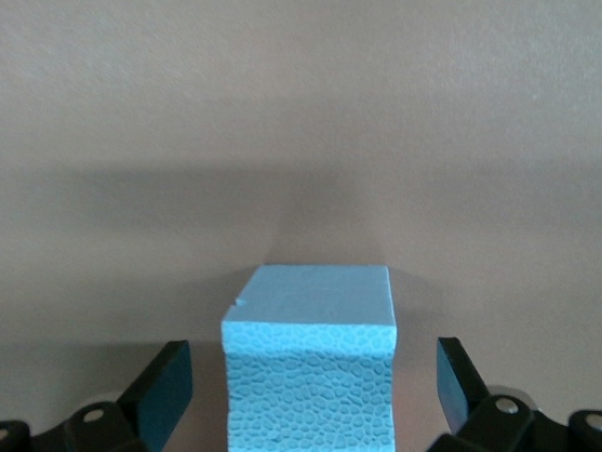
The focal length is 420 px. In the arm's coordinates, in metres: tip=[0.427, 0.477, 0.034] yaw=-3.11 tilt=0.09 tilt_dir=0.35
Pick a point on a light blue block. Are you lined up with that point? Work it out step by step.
Light blue block: at (310, 367)
Spot straight below the gripper: (314, 346)
Error right in the image: about 0.002 m
Error up in the image: about 0.005 m (as if seen from straight overhead; perspective puts the point's pixel below the landing spot)
Image right, in the arm's axes = (cos(yaw), sin(yaw)) = (cos(-3.11), sin(-3.11)) = (-1.000, -0.032)
Image up, in the arm's axes = (-sin(yaw), cos(yaw)) = (0.032, -1.000)
Move = error right * image right + error up * image up = 0.002 * (-1.000, -0.032) + 0.005 * (0.032, -1.000) = (-0.002, -0.005) m
New position = tip + move = (0.427, 0.477) + (-0.002, -0.005) = (0.425, 0.472) m
Distance to move = sqrt((-0.002)^2 + (-0.005)^2) = 0.005 m
Lined up (within 0.02 m)? 0.005 < 0.02, so yes
